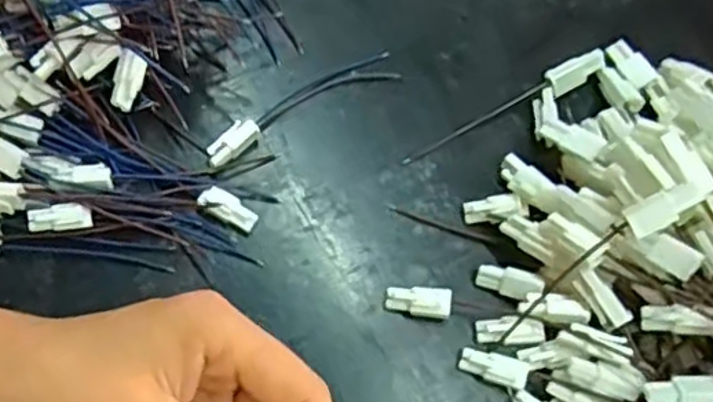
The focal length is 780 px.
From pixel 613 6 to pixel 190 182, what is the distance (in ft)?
0.70

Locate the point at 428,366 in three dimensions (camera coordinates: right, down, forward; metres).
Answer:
(0.027, 0.065, 0.309)

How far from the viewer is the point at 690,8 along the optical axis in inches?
15.60

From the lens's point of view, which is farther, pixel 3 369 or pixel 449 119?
pixel 449 119

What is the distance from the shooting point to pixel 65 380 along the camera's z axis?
0.723 feet

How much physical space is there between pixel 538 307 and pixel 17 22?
225 mm

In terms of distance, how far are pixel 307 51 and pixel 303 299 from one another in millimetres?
114

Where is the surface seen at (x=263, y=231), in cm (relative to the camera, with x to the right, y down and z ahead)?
(-3.9, 1.3, 31.9)

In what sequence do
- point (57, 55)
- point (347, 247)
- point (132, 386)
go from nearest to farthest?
point (132, 386), point (57, 55), point (347, 247)

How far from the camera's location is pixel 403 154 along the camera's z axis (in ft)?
1.12

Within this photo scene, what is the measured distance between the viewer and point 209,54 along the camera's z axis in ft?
1.14

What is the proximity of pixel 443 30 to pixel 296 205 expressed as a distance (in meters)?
0.11

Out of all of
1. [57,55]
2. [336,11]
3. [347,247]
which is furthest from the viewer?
[336,11]

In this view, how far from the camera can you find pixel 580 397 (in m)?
0.30

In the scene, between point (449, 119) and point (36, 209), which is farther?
point (449, 119)

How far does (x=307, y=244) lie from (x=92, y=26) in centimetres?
12.0

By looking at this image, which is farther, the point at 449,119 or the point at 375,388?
the point at 449,119

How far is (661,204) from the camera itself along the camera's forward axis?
286 mm

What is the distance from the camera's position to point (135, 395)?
22.2 cm

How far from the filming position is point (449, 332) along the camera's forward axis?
1.040ft

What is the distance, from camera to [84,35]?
29.1 centimetres

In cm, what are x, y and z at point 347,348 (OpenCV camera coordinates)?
(-0.4, 5.8, 30.6)
